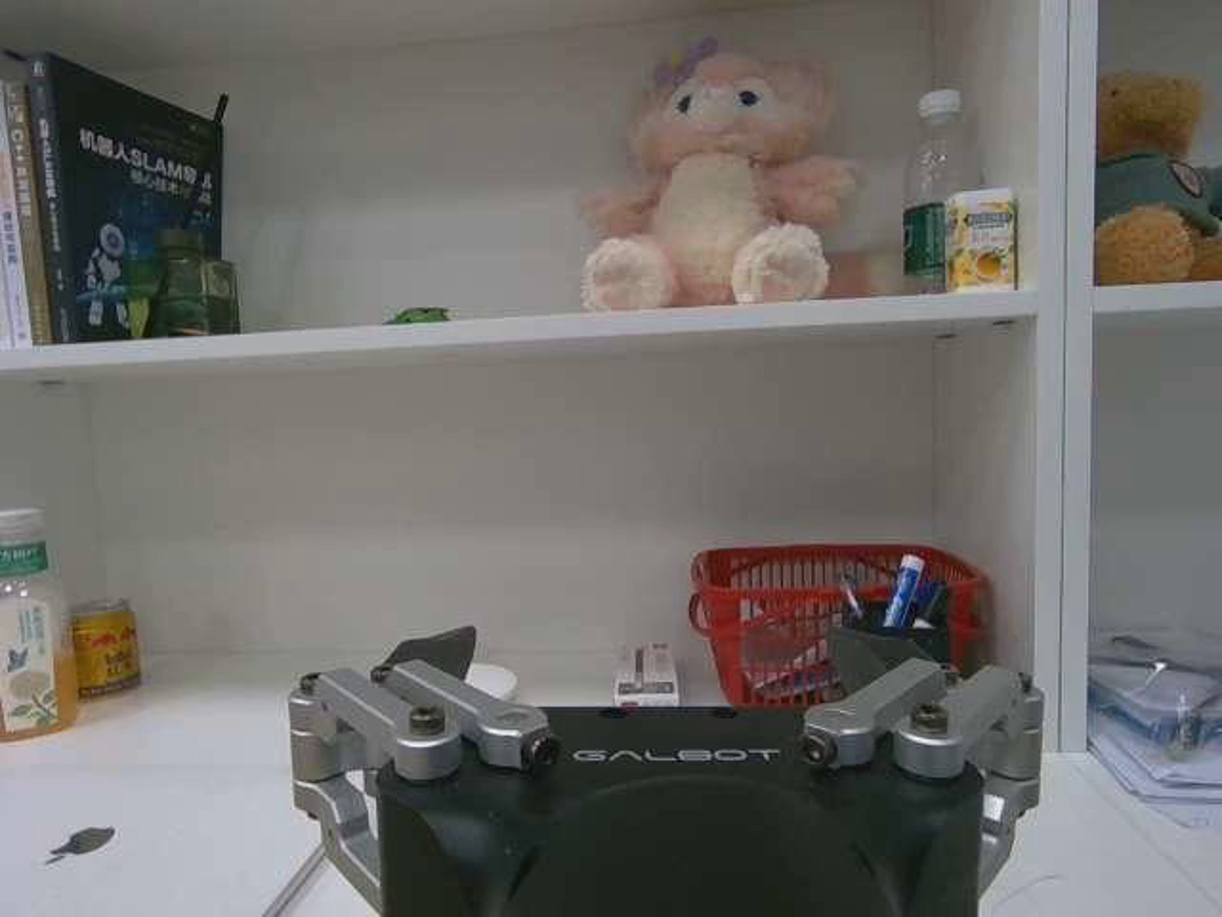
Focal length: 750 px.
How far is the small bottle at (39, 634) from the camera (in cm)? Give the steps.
Real size ≈ 20.2 cm
Endpoints: (39, 511), (39, 734)
Apparent size = 734 - 511 = 223 px
Distance from the camera = focal length · real size / apparent size = 750 · 20.2 / 223 = 67.9 cm
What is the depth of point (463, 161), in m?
0.807
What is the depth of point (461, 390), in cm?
83.2
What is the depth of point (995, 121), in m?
0.597
